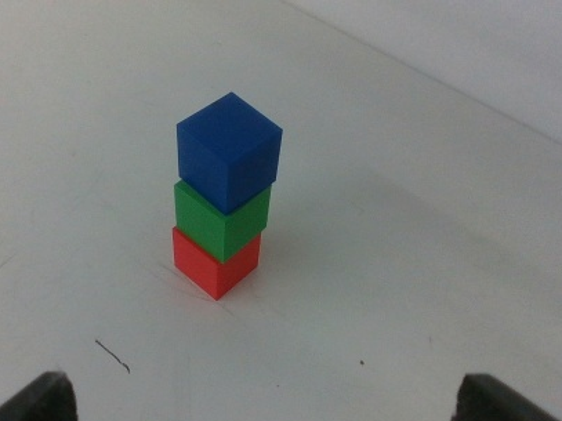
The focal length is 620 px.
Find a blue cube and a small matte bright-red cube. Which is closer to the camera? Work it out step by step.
Blue cube: at (227, 135), depth ≈ 39.0 cm
Small matte bright-red cube: at (214, 275), depth ≈ 48.3 cm
Comparison: 39.0 < 48.3
Answer: blue cube
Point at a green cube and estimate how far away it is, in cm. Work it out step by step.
Pixel: (221, 232)
Edge pixels: (178, 219), (266, 225)
Size in pixels = √((266 − 178)² + (225 − 219)²) = 88 px
True size ≈ 6.6 cm
Depth = focal length × true size / size in pixels = 620 × 6.6 / 88 = 46.5 cm
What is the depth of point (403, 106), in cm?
63.9
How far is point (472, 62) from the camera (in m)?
0.65
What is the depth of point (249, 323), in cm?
49.6
